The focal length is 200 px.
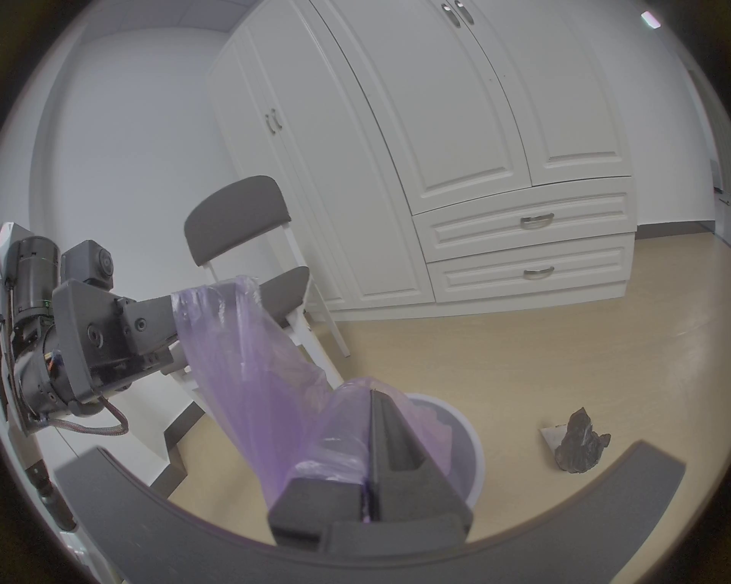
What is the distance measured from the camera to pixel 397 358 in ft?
2.35

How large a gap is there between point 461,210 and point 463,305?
1.253 feet

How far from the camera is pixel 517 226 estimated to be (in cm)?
50.6

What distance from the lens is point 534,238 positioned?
494mm

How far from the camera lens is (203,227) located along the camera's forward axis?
1.764 feet

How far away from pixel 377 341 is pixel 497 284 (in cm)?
54.0

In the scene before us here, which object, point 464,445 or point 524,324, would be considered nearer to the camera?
point 464,445

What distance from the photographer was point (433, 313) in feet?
2.75

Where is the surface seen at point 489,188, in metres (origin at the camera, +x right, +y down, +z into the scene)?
(0.373, -0.316, 0.493)

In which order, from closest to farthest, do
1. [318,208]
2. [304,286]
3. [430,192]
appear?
[304,286] < [430,192] < [318,208]

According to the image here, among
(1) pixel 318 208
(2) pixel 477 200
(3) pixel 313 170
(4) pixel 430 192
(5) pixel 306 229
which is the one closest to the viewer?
(2) pixel 477 200

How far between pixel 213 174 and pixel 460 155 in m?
1.15

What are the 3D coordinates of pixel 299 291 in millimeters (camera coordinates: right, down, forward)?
(-127, -2, 371)

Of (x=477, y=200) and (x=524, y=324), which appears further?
(x=524, y=324)

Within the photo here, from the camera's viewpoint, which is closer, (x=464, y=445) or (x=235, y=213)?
(x=464, y=445)

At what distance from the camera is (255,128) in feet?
2.23

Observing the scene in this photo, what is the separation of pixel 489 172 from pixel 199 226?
95.0 cm

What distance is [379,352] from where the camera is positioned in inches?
31.06

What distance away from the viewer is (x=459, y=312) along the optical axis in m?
0.78

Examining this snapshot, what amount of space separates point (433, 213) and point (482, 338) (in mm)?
466

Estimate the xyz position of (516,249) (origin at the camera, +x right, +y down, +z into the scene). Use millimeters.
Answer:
(494, -143, 544)

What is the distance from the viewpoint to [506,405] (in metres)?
0.39

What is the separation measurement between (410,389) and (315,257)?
2.348 ft
